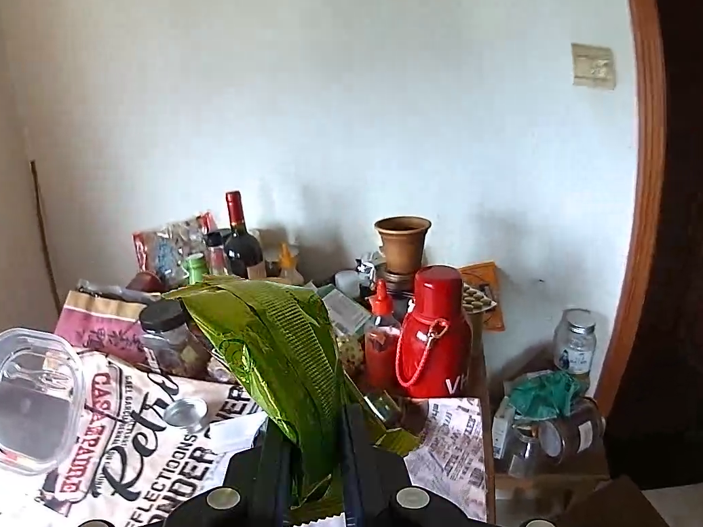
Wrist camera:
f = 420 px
- Determine the physical width of the red flask at <435, 333>. Answer in mm. Tell me briefly.
- The red flask at <435, 333> is approximately 95 mm in width.
- Can you tell me which is farther away, the container at <575, 333> or the lid at <32, 373>? Use a full sentence.
- Of the container at <575, 333> and the lid at <32, 373>, the more remote from the camera is the container.
- Estimate the distance that separates the lid at <32, 373> and the container at <575, 333>. Answer in mm. Use a full sentence.
- The distance separating the lid at <32, 373> and the container at <575, 333> is roughly 893 mm.
